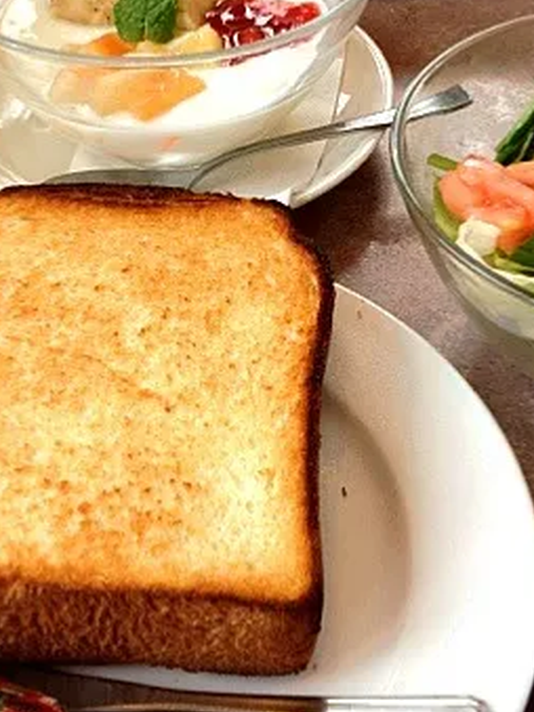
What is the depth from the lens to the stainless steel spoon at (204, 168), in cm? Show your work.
Edges: (50, 184), (467, 91)
True span across the view ≈ 13.4 cm
Apparent span = sqrt((467 - 50)^2 + (184 - 91)^2) = 427 px
Focal length ≈ 1220 px
Distance from the camera = focal length * true span / apparent span = 1220 * 13.4 / 427 = 38.3 cm
